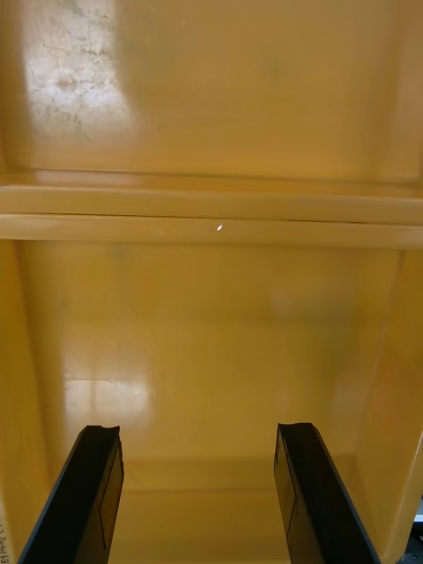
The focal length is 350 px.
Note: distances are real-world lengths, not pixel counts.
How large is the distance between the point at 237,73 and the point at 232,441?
31.0cm

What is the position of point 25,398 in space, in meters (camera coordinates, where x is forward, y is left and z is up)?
(0.283, 0.146, -0.103)

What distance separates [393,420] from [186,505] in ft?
0.70

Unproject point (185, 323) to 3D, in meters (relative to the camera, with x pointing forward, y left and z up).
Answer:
(0.286, 0.014, -0.042)

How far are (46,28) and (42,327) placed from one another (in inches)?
8.33

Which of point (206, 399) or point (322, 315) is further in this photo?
point (206, 399)

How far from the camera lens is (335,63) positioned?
229mm

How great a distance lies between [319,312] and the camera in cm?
28.9

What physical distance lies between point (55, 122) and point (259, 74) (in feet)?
0.46

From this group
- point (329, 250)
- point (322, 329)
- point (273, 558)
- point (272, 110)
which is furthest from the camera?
point (273, 558)

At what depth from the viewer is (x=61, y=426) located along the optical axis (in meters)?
0.31

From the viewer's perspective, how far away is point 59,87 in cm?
22.7

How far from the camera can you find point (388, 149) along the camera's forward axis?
249 mm

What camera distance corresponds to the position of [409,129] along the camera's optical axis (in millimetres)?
245

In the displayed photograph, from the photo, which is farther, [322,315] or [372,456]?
[372,456]

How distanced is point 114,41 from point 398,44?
0.19 metres

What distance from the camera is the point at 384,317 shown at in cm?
29.4

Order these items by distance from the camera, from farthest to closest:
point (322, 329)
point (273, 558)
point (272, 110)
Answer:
1. point (273, 558)
2. point (322, 329)
3. point (272, 110)

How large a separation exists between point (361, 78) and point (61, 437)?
1.253 feet

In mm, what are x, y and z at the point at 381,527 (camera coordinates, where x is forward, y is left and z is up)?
(311, -162, -231)

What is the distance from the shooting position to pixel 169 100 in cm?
23.2

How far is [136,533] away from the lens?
1.060 ft

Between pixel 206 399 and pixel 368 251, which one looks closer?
pixel 368 251
